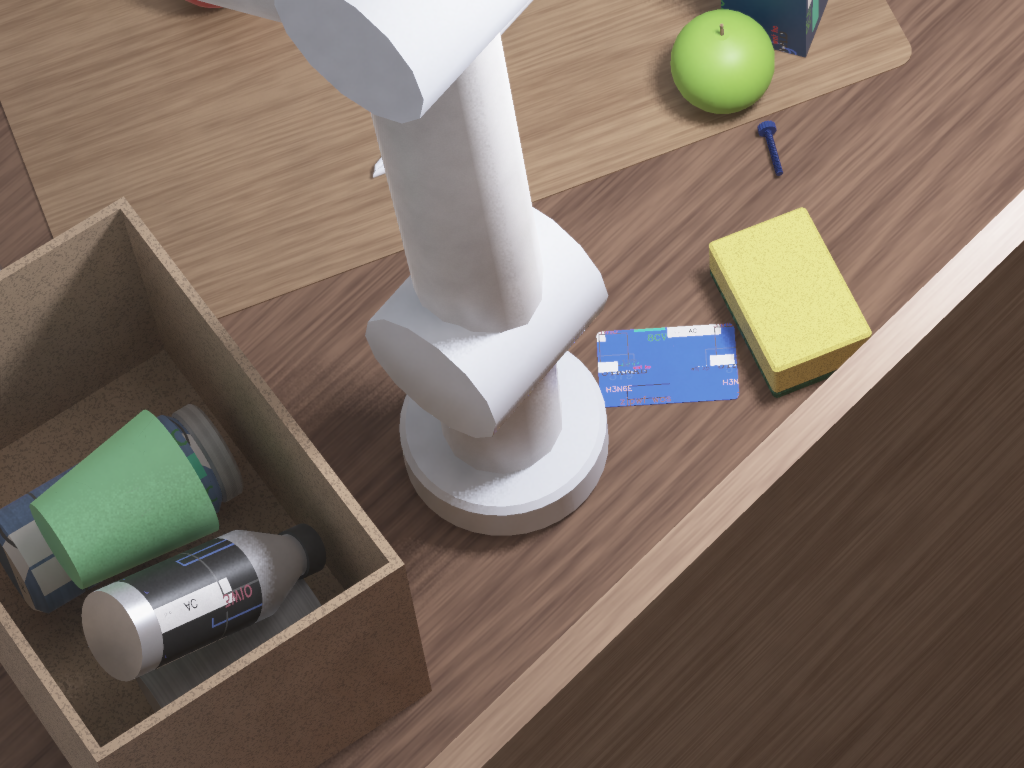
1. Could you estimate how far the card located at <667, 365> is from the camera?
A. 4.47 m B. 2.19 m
B
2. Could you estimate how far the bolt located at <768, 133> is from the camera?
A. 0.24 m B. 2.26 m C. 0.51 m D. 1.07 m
B
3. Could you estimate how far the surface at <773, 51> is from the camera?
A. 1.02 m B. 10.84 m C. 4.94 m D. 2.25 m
D
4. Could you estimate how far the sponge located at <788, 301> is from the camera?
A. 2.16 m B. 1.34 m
A
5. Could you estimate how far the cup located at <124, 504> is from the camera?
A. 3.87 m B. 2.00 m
B
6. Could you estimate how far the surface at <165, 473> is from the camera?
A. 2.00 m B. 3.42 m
A
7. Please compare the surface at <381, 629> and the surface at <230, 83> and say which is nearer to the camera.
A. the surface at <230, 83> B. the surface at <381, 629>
B
